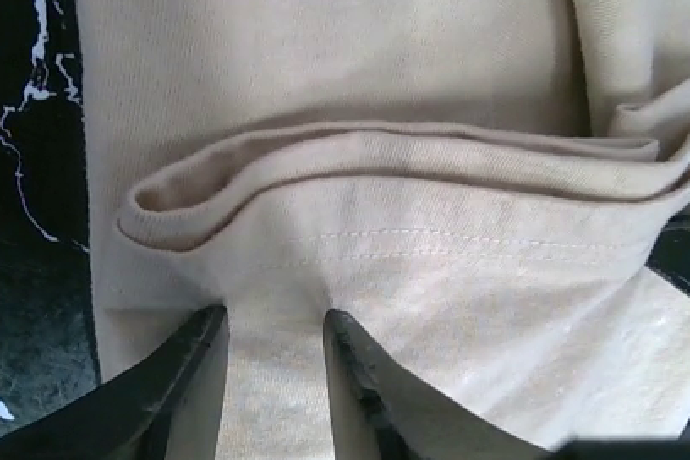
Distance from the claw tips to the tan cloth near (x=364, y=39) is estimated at 6.5 centimetres.
